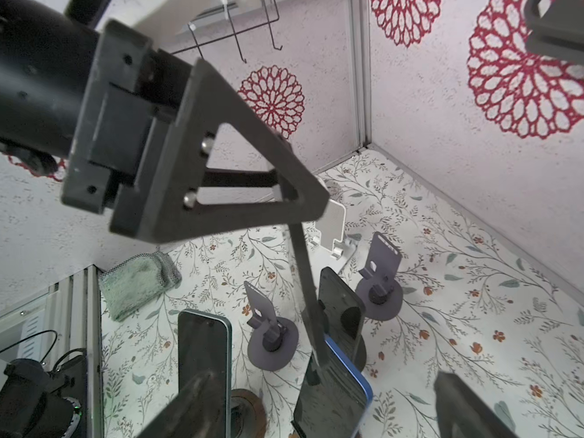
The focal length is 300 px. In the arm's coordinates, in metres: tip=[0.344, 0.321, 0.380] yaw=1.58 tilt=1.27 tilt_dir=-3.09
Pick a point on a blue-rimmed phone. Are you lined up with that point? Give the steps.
Blue-rimmed phone: at (334, 398)
Going straight down, the gripper lands: below the picture
Error right in the picture: about -0.022 m
Error up in the picture: about 0.062 m
Picture right, in the arm's axes = (cos(yaw), sin(yaw)) = (cos(1.58), sin(1.58)) = (-0.009, 1.000)
Picture up, in the arm's axes = (-sin(yaw), cos(yaw)) = (-1.000, -0.009)
Move = error right * picture right + error up * picture up = -0.022 * (-0.009, 1.000) + 0.062 * (-1.000, -0.009) = (-0.062, -0.023) m
New position = tip + move = (0.344, 0.321) + (-0.062, -0.023) = (0.282, 0.298) m
Length of the move = sqrt((-0.062)^2 + (-0.023)^2) = 0.066 m
Lined up (within 0.02 m)? 0.066 >= 0.02, so no
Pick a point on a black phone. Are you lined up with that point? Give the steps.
Black phone: at (205, 332)
Going straight down, the gripper lands: below the picture
Error right in the picture: about -0.169 m
Error up in the picture: about 0.128 m
Picture right, in the arm's axes = (cos(yaw), sin(yaw)) = (cos(1.58), sin(1.58)) = (-0.009, 1.000)
Picture up, in the arm's axes = (-sin(yaw), cos(yaw)) = (-1.000, -0.009)
Move = error right * picture right + error up * picture up = -0.169 * (-0.009, 1.000) + 0.128 * (-1.000, -0.009) = (-0.126, -0.170) m
New position = tip + move = (0.344, 0.321) + (-0.126, -0.170) = (0.218, 0.151) m
Length of the move = sqrt((-0.126)^2 + (-0.170)^2) = 0.212 m
Lined up (within 0.02 m)? 0.212 >= 0.02, so no
